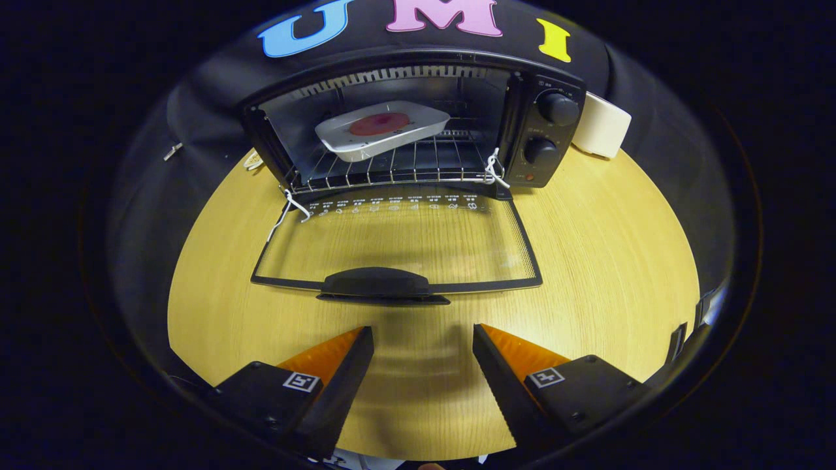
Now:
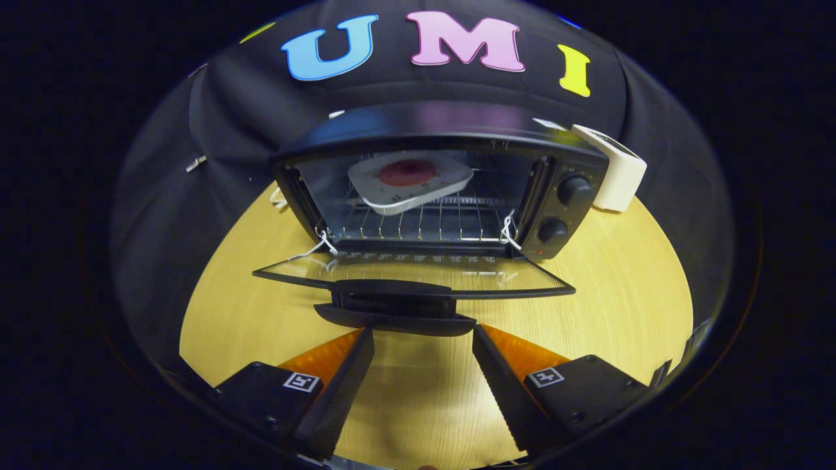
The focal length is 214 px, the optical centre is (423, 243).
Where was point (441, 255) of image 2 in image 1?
[418, 196]
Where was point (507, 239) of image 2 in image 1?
[492, 177]
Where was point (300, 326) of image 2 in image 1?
[275, 295]
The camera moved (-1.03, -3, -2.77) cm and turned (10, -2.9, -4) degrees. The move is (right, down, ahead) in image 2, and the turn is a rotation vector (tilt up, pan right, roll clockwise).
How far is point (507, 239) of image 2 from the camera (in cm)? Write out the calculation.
Same point in image 1: (492, 177)
Lens distortion: too large to triangulate
Depth by eye ≈ 22.8 cm
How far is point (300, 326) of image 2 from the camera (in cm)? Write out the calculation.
Same point in image 1: (275, 295)
Lens distortion: too large to triangulate
Depth by eye ≈ 21.7 cm
